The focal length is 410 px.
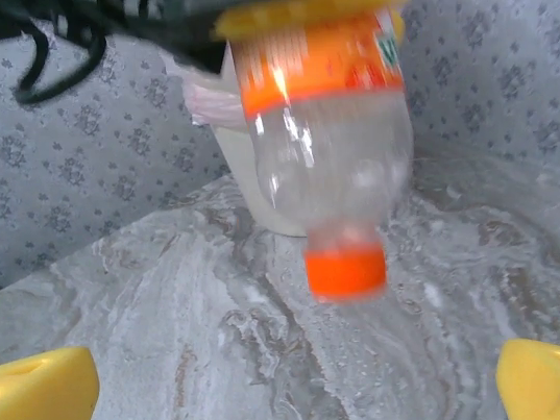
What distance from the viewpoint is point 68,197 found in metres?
0.68

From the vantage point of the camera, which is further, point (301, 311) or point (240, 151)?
point (240, 151)

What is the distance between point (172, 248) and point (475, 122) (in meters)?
0.49

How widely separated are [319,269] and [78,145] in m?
0.62

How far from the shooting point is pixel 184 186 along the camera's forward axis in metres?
0.78

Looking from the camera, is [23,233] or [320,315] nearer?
[320,315]

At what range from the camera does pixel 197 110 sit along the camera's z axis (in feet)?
1.52

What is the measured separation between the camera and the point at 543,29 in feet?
1.53

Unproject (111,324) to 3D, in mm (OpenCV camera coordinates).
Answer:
(-203, 138, 493)

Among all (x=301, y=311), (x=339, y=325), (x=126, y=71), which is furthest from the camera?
(x=126, y=71)

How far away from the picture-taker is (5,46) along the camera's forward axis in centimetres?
55.7

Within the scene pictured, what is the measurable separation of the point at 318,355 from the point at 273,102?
305 millimetres

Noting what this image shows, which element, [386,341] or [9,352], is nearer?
[386,341]

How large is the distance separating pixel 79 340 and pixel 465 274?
44.4 centimetres

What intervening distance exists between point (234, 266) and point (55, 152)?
35.3 centimetres

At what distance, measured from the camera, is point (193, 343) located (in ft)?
1.44

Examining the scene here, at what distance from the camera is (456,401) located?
1.048 ft

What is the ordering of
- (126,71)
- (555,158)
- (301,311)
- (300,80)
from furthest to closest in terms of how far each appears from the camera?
(126,71) > (555,158) > (301,311) > (300,80)

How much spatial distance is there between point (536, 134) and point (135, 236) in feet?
1.97

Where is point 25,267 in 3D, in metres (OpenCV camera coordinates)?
(-0.426, 0.096, 0.689)

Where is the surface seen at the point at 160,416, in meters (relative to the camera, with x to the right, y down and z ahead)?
(-0.111, 0.191, 0.377)

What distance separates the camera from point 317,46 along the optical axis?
131 mm

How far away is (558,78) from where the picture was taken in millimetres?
477
